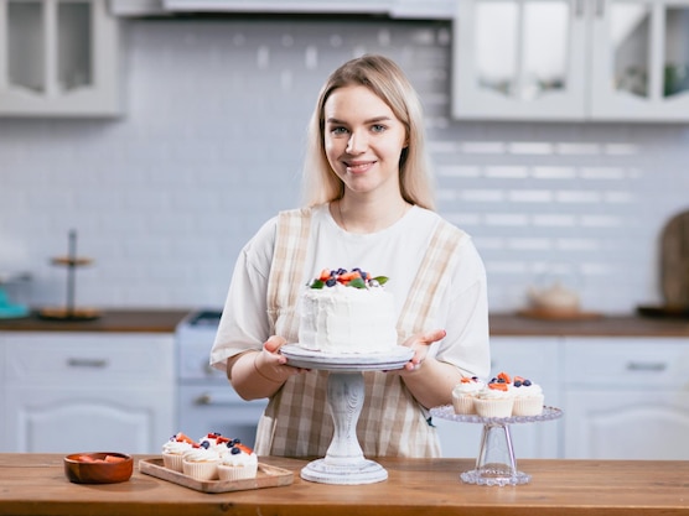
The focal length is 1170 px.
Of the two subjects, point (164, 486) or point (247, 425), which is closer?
point (164, 486)

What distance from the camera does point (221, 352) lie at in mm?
2533

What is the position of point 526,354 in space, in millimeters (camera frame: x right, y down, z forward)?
(673, 358, 4317)

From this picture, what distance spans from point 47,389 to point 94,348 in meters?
0.23

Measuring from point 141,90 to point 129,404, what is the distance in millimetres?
1360

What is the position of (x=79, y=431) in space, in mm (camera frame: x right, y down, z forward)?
(-981, 643, 4336)

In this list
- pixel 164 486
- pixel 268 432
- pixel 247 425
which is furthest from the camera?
pixel 247 425

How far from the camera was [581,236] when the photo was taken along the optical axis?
495 centimetres

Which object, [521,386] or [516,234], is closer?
[521,386]

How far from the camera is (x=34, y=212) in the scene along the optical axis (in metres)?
4.91

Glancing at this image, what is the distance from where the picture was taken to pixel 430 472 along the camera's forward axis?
7.54ft

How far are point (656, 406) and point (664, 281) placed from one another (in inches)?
29.6

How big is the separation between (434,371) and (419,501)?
38 cm

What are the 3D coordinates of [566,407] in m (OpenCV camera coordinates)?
(0.83, 0.56, 4.33)

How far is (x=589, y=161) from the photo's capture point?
4.93 meters

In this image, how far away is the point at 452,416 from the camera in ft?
7.17

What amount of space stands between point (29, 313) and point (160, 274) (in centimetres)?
58

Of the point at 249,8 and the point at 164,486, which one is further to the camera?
the point at 249,8

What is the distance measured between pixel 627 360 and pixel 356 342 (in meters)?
2.38

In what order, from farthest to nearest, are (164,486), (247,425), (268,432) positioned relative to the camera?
(247,425), (268,432), (164,486)

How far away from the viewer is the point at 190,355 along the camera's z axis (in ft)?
14.0

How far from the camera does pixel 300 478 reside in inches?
87.5

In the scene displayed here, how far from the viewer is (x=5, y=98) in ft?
15.0
